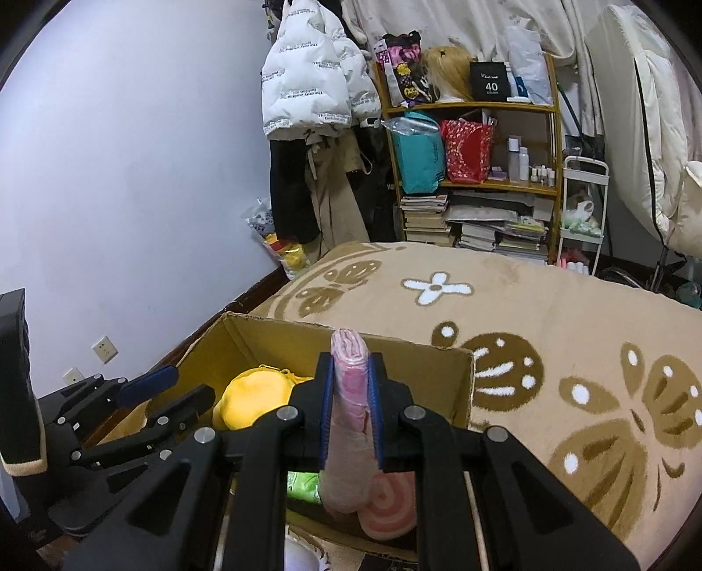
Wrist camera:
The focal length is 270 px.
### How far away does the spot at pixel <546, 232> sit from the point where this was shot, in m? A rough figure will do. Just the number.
0.87

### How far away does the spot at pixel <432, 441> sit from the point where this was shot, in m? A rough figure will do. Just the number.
0.06

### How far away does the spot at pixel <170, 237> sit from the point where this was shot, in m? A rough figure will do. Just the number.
0.90

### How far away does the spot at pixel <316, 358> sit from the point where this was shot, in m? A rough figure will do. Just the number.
0.25

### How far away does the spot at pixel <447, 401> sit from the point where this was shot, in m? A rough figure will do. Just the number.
0.22

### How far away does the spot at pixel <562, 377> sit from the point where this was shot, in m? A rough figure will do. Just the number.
0.23

